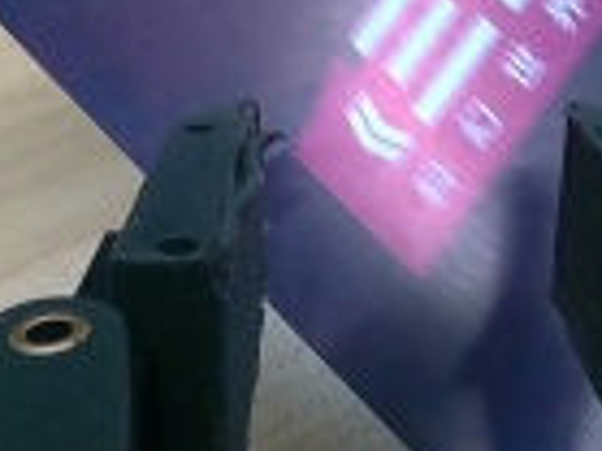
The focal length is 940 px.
Which is closest to the camera between the point at column 469, row 310 and the point at column 41, row 119?
the point at column 469, row 310
From where this photo was taken, how far away is the point at column 80, row 188, in centimetres?
20 cm
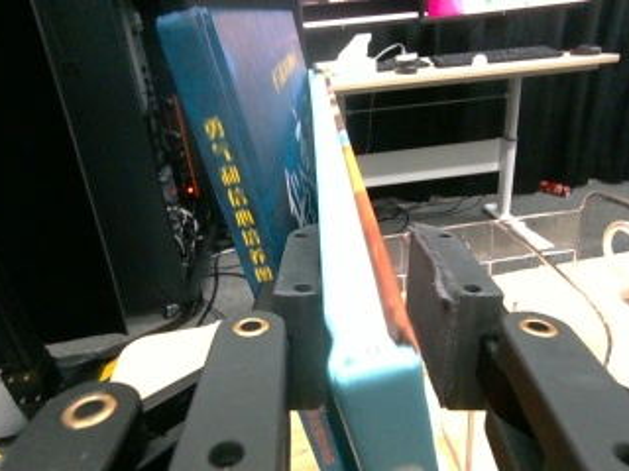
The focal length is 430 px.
Which is closest to the camera between the point at column 584, row 36 and the point at column 10, row 261?
the point at column 10, row 261
From where this photo was taken, how far away is the point at column 449, row 69, in centimetres?
138 cm
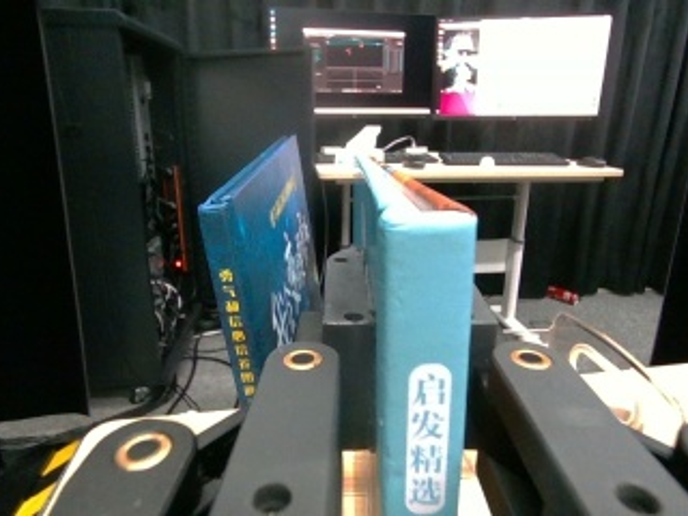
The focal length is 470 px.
Which is closest to the camera between the point at column 394, row 398 and the point at column 44, row 274?
the point at column 394, row 398
From where this photo was taken, how far away is the point at column 80, row 69, in centimetres?
119 cm
